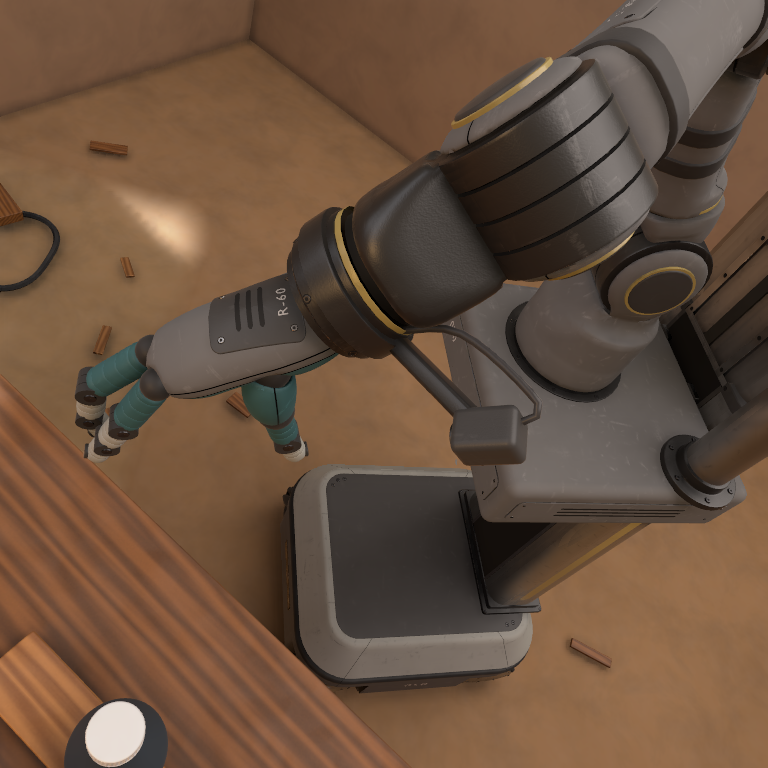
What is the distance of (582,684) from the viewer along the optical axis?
59.46 inches

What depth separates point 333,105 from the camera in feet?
8.233

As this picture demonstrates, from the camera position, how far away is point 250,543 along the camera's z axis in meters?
1.465

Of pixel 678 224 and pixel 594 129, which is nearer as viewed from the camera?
pixel 594 129

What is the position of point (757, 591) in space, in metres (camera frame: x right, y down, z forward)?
(1.009, 0.560, 1.810)

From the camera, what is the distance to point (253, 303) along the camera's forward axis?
11.08 inches

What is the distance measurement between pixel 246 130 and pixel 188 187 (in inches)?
14.85

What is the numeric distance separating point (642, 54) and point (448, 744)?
4.582ft

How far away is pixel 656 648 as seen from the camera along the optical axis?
5.311 ft

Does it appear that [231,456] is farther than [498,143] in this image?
Yes

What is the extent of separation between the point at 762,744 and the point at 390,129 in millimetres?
2144

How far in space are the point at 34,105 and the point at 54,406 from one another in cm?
108.4

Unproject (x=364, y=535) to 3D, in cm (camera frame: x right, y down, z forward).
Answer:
(-3.7, 29.1, 128.7)

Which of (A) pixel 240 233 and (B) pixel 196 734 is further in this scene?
(A) pixel 240 233

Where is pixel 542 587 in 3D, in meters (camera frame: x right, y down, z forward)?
(0.284, 0.364, 1.198)

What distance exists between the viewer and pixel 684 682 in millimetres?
1590

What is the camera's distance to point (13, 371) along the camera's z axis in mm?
1526

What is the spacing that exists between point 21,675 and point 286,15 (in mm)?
2486

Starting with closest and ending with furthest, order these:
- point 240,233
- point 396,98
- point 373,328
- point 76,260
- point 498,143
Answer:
point 498,143 → point 373,328 → point 76,260 → point 240,233 → point 396,98

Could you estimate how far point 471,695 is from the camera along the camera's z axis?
142.2cm

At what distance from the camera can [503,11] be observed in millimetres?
1967

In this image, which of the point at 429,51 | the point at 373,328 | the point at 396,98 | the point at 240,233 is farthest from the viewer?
the point at 396,98

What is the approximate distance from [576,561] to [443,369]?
906 millimetres
